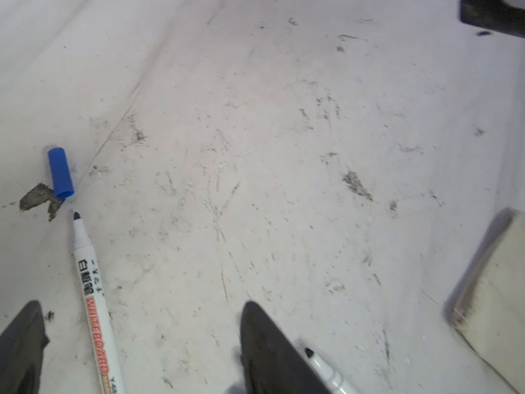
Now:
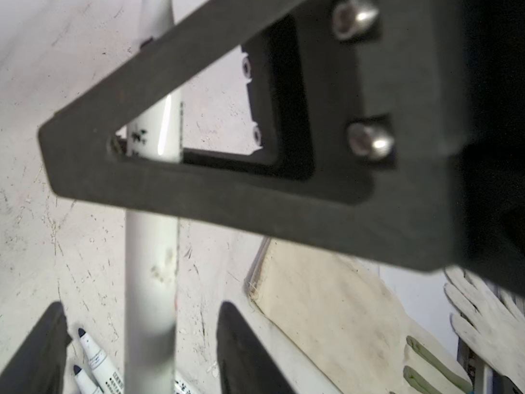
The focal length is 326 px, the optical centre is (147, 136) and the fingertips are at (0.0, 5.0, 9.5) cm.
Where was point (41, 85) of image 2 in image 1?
[198, 67]
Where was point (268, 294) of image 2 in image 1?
[484, 329]
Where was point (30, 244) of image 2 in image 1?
[193, 227]
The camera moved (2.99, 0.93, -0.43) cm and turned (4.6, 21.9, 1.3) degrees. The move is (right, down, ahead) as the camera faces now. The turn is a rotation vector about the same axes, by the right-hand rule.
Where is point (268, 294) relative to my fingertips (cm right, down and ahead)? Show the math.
In image 1: (484, 329)
Lens distortion: small
Corrected for the turn = (484, 329) rotated by (-4.6, -21.9, -1.3) degrees = (304, 307)
Shift in x = 304 - 268 = 36 px
Pixels from centre = 304 - 147 = 157 px
Depth = (focal length * move right - pixels from centre * move ahead) / shift = (326 * 2.99 - 157 * (-0.43)) / 36 = (974.74 - (-67.51)) / 36 = 1042.25 / 36 = 29.0 cm
Right of the camera: about 10.8 cm
Down from the camera: about 13.2 cm
From the fingertips = (right, down, depth) - fingertips = (10.8, 13.2, 29.0) - (0.0, 5.0, 9.5) = (10.8, 8.2, 19.5) cm
Is that point where the fingertips would close? no
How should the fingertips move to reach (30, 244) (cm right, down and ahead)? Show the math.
In image 1: (193, 227)
Lens distortion: small
Corrected for the turn = (193, 227) rotated by (-4.6, -21.9, -1.3) degrees = (69, 259)
Shift in x = 69 - 30 = 39 px
Pixels from centre = 69 - 147 = -78 px
Depth = (focal length * move right - pixels from centre * move ahead) / shift = (326 * 2.99 - (-78) * (-0.43)) / 39 = (974.74 - 33.54) / 39 = 941.2 / 39 = 24.1 cm
Right of the camera: about -8.7 cm
Down from the camera: about 7.6 cm
From the fingertips = (right, down, depth) - fingertips = (-8.7, 7.6, 24.1) - (0.0, 5.0, 9.5) = (-8.7, 2.6, 14.6) cm
Is that point where the fingertips would close? no
